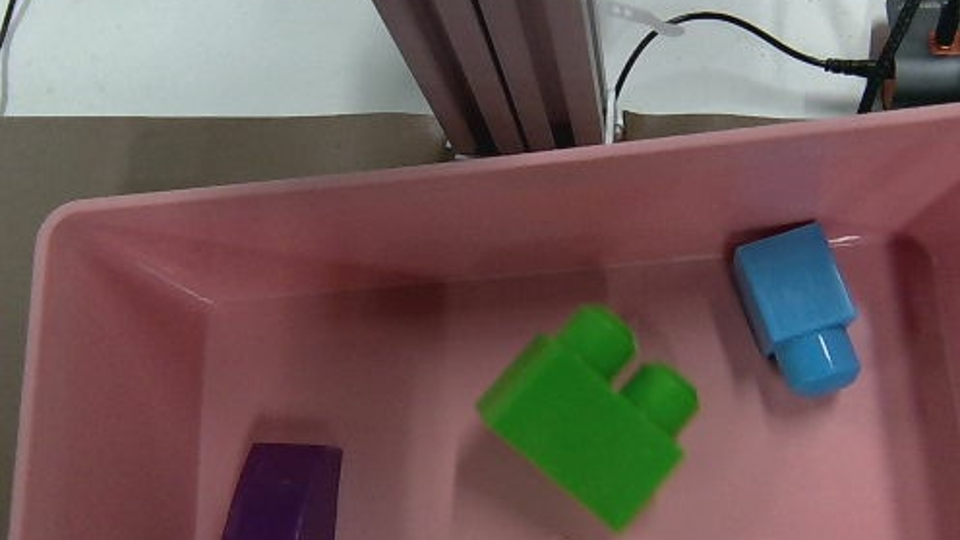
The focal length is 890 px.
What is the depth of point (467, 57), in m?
0.29
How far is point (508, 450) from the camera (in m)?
0.36
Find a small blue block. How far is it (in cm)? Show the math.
Location: (794, 293)
Edge pixels: (775, 235), (827, 391)
Size in pixels = sqrt((827 - 775)**2 + (391 - 235)**2) = 164 px
Physical size ~ 5.9 cm
Depth = focal length * physical size / size in pixels = 890 * 5.9 / 164 = 32.0 cm
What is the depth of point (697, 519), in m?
0.34
